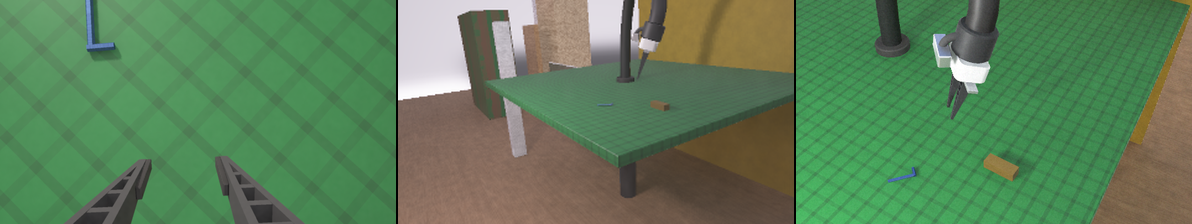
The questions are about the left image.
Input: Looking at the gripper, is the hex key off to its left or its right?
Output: left
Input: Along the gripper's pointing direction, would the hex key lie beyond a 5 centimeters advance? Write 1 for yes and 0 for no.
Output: 1
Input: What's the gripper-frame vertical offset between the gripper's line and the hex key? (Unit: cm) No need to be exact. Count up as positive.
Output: 7
